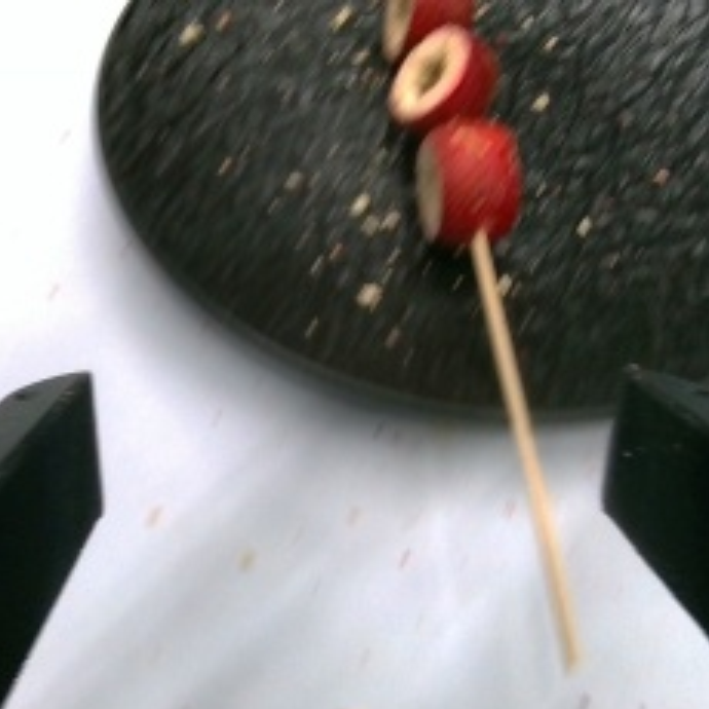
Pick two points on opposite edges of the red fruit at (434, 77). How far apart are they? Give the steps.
Real size ≈ 2.8 cm
Edge pixels: (404, 62), (489, 105)
Apparent size = sqrt((489 - 404)^2 + (105 - 62)^2) = 95 px
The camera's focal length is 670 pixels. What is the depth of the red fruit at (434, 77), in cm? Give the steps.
Distance = focal length * real size / apparent size = 670 * 2.8 / 95 = 19.7 cm
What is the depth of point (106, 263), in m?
0.187
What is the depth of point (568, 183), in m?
0.191
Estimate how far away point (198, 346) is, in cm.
17.6
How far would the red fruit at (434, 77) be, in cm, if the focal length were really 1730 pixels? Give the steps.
Distance = focal length * real size / apparent size = 1730 * 2.8 / 95 = 51.0 cm
